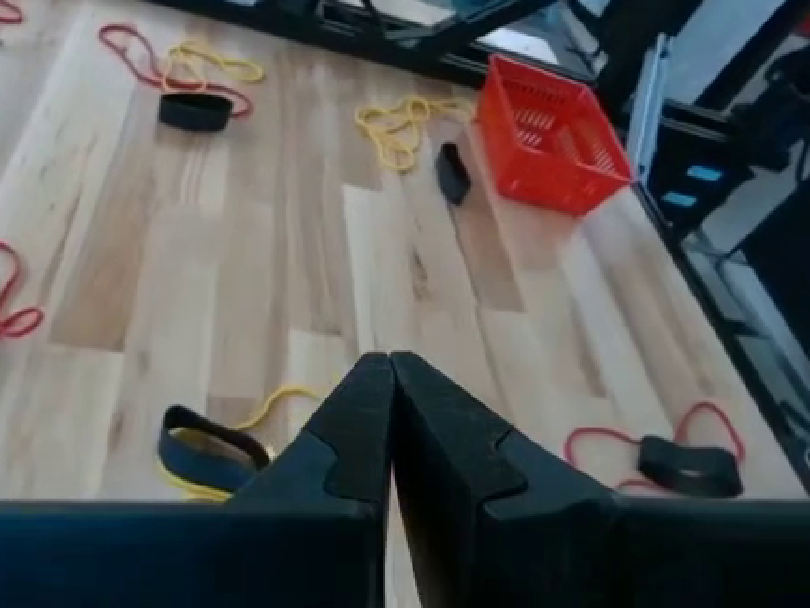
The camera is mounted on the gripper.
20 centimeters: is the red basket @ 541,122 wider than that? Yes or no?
no
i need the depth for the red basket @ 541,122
61.4 centimeters
